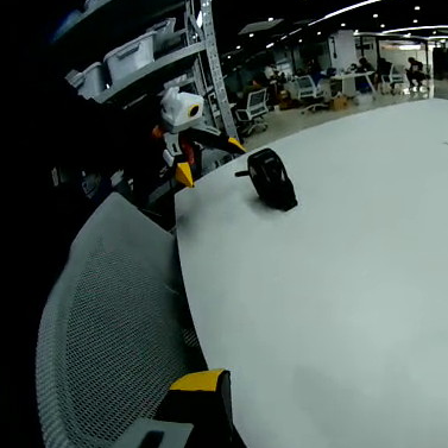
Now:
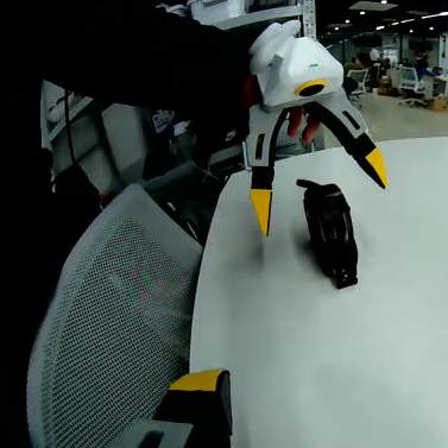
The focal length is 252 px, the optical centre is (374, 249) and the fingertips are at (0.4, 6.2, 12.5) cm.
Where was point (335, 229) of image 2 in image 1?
[274, 169]
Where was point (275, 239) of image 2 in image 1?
[230, 207]
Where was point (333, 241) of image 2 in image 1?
[274, 177]
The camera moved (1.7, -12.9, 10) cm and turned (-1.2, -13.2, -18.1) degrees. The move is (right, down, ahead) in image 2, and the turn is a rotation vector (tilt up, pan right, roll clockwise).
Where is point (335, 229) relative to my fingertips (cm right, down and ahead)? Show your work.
Same point in image 1: (274, 169)
Lens distortion: too large to triangulate
Depth ≈ 25.8 cm
Right of the camera = (x - centre x) × depth / focal length = (335 - 374) × 25.8 / 252 = -4.0 cm
Down from the camera = (y - centre y) × depth / focal length = (229 - 249) × 25.8 / 252 = -2.0 cm
Offset = (right, down, depth) - fingertips = (-4.0, -2.0, 25.8) - (0.4, 6.2, 12.5) = (-4.4, -8.2, 13.3) cm
Would closing now pinch that exact spot? no
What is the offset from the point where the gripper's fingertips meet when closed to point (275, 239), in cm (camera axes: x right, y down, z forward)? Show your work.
Same point in image 1: (230, 207)
Lens distortion: too large to triangulate
Depth ≈ 33.1 cm
Right of the camera ≈ -13.7 cm
Down from the camera ≈ -1.4 cm
Offset = (right, down, depth) - fingertips = (-13.7, -1.4, 33.1) - (0.4, 6.2, 12.5) = (-14.1, -7.6, 20.6) cm
Would closing now pinch that exact spot? no
